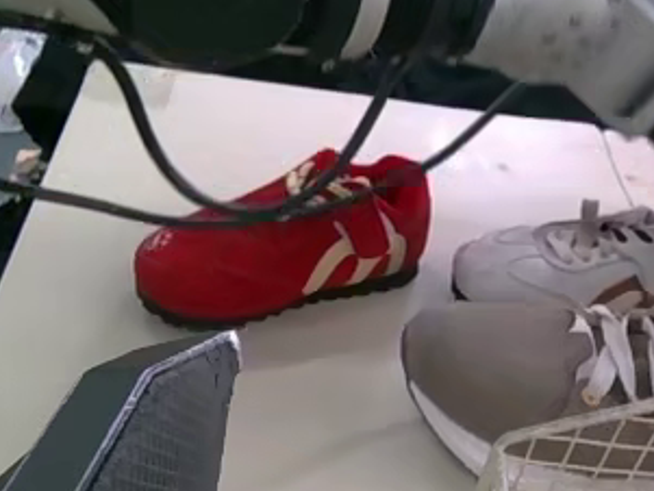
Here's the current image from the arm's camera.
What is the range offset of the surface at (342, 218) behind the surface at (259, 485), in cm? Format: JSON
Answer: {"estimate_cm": 6.9}
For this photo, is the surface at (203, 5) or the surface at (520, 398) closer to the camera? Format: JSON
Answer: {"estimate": "surface at (203, 5)"}
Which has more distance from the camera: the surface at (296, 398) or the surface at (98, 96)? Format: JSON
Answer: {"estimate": "surface at (98, 96)"}
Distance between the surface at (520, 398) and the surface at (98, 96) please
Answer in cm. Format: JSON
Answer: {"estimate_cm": 38.6}
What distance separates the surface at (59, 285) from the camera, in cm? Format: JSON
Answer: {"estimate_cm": 45.9}
